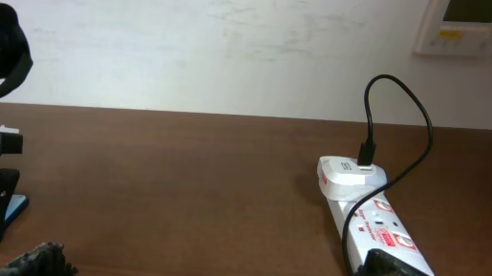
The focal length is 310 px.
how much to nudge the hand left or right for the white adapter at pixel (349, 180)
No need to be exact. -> Right 15 cm
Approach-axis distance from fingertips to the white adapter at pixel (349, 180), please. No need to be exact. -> About 23 cm
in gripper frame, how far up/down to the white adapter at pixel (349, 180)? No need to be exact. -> Down 11 cm
